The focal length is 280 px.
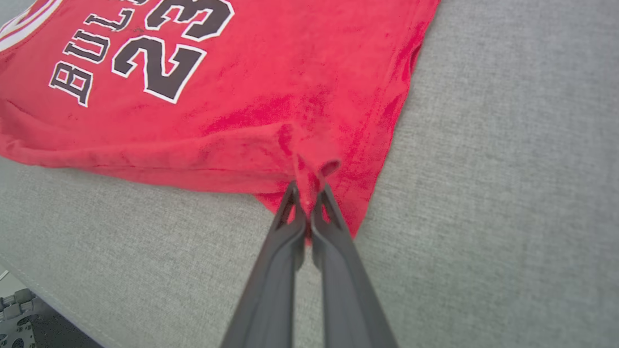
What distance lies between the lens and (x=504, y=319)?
4.63 inches

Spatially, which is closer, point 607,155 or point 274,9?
point 607,155

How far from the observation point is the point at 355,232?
0.14 meters

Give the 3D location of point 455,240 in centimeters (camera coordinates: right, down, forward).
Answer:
(6.8, 3.1, 13.0)

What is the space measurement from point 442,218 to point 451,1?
142mm

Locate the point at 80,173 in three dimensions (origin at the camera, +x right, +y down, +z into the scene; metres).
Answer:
(-0.169, 0.000, 0.195)

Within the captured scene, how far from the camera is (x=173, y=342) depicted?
0.15m

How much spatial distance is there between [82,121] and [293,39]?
17.2cm

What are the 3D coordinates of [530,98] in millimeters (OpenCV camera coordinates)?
(117, -40, 144)

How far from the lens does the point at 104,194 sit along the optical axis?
185 mm

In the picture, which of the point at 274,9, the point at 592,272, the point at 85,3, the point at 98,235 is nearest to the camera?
the point at 592,272

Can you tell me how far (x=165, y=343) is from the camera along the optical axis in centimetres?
15.1

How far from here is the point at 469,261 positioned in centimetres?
12.7

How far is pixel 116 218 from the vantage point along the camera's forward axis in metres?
0.18

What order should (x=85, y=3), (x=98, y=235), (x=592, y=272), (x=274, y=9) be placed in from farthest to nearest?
(x=85, y=3)
(x=274, y=9)
(x=98, y=235)
(x=592, y=272)

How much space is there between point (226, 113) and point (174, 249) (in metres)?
0.09

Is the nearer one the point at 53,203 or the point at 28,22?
the point at 53,203

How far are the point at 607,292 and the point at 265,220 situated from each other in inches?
6.25

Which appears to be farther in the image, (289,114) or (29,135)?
(29,135)

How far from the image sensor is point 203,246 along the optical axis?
15.7 cm

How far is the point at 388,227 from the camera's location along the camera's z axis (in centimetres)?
13.8

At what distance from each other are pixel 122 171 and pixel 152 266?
0.07 m

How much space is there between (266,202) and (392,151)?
7.4cm
